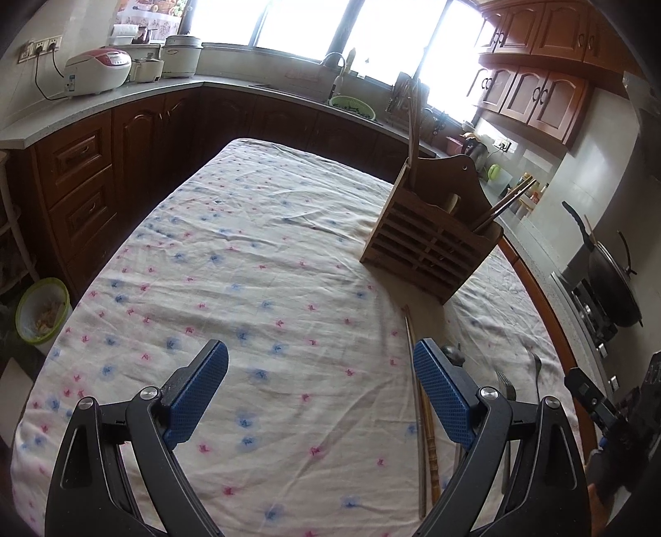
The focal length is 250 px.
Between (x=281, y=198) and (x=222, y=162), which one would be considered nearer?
(x=281, y=198)

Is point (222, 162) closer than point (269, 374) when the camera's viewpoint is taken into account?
No

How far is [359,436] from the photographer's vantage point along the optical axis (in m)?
0.171

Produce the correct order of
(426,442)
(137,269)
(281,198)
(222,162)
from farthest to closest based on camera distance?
(222,162) → (281,198) → (137,269) → (426,442)

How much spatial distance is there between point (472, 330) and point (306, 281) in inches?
9.75

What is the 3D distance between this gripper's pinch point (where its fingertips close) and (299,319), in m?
0.110

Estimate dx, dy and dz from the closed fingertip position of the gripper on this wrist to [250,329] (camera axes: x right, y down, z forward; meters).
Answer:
(-0.058, 0.016, 0.083)

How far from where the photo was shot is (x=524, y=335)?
34.8 cm

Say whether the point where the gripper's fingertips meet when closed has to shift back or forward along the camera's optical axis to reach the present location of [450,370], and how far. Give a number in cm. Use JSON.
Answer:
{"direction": "back", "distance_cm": 4.9}

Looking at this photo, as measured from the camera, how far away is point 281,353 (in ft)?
0.677

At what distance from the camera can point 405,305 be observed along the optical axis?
30.1 centimetres

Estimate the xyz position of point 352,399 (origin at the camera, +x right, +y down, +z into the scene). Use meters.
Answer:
(0.029, 0.108, 0.195)

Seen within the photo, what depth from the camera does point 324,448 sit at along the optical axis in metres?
0.157

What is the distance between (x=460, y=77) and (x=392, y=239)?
218.3 cm

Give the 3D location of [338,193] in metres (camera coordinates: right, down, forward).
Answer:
(0.039, -0.145, 0.464)

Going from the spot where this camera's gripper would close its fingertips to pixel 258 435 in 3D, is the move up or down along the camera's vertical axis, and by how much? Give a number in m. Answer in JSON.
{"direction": "down", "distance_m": 0.082}

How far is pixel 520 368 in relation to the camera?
0.285 meters

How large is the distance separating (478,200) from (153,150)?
1295mm

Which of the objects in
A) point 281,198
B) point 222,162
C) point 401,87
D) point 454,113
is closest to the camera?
point 281,198

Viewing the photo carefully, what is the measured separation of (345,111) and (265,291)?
1342 mm

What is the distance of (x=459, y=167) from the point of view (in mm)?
279

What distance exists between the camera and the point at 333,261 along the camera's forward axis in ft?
1.027

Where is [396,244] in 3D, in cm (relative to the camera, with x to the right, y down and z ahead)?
(9.8, -3.3, 30.8)

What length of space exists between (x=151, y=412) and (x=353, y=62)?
6.677 ft

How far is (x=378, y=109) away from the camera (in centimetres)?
153.6

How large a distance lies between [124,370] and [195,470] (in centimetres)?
9.2
